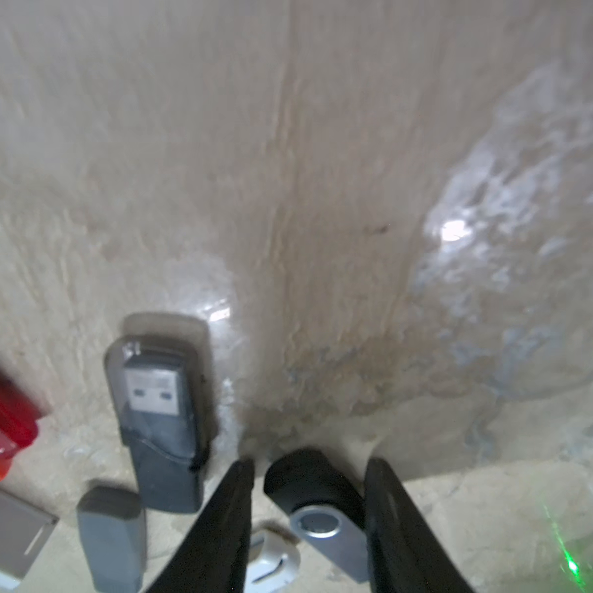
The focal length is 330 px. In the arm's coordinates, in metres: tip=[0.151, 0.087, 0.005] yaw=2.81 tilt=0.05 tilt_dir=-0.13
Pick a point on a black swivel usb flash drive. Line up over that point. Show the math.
Black swivel usb flash drive: pixel (318, 494)
Where the gripper would land: (309, 483)
Gap right in the image ≈ 0.003 m
Gap up in the image ≈ 0.001 m
Image right, in the arm's axes = (cos(yaw), sin(yaw)) = (cos(2.81), sin(2.81)) = (-0.946, 0.326)
Image up, in the arm's axes = (-sin(yaw), cos(yaw)) = (-0.326, -0.946)
Move = gap right · image right + gap up · image up = 0.003 · (-0.946, 0.326) + 0.001 · (-0.326, -0.946) = (-0.003, 0.000) m
Goal = tip + move = (0.151, 0.087) + (-0.003, 0.000) = (0.148, 0.087) m
Distance to move = √((-0.003)² + 0.000²) = 0.003 m
Lined up already (within 0.02 m)? 0.003 < 0.02, so yes
